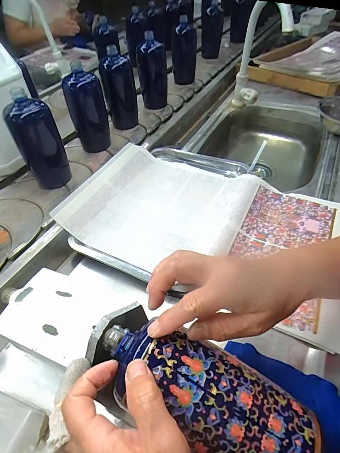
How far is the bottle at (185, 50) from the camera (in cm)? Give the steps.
Edge pixels: (183, 14), (183, 85)
True span ≈ 24.4 cm
Span in pixels = 85 − 14 = 71 px
Focal length ≈ 260 px
Depth = focal length × true span / span in pixels = 260 × 24.4 / 71 = 89.4 cm
